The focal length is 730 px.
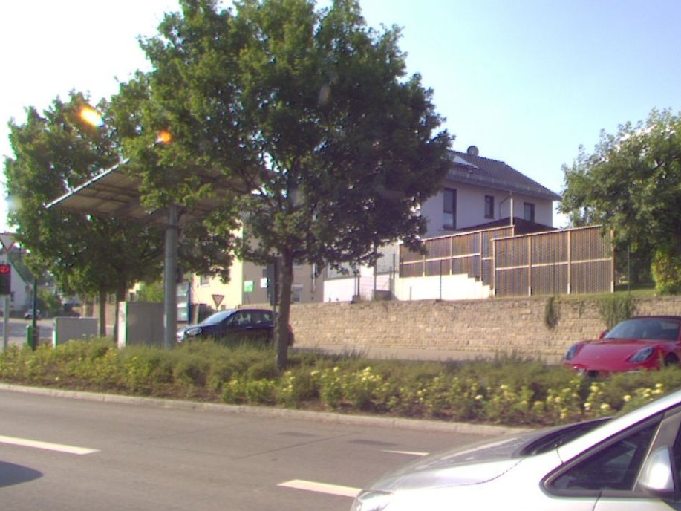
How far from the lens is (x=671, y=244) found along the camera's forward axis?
23850mm

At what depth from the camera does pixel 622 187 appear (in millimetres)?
21928

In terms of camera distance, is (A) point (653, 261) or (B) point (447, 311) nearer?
(A) point (653, 261)

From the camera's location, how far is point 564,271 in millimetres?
28059

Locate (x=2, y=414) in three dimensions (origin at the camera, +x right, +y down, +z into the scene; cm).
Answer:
(-540, 251, 1277)

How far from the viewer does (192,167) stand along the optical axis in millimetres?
15350

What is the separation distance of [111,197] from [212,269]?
16.4ft

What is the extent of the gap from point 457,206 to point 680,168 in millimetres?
19917

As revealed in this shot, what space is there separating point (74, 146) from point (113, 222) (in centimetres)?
246

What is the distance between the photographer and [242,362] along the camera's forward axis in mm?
14967

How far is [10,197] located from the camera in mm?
21597

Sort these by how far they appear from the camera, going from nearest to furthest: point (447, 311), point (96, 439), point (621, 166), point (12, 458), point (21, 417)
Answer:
1. point (12, 458)
2. point (96, 439)
3. point (21, 417)
4. point (621, 166)
5. point (447, 311)

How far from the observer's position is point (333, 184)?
40.7ft

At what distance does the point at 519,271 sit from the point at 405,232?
1589cm

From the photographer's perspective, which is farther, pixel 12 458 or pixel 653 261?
pixel 653 261

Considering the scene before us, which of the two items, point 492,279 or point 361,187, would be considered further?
point 492,279

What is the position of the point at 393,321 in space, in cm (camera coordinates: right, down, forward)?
(251, 291, 3360)

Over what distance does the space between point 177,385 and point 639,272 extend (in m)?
21.2

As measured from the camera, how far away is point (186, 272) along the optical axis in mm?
19187

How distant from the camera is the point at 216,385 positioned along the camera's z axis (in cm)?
1348

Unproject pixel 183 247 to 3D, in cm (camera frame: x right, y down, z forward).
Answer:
(-457, -19, 2289)

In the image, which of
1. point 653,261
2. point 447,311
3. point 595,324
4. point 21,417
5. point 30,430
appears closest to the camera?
point 30,430

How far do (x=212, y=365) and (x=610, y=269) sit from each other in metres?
16.9
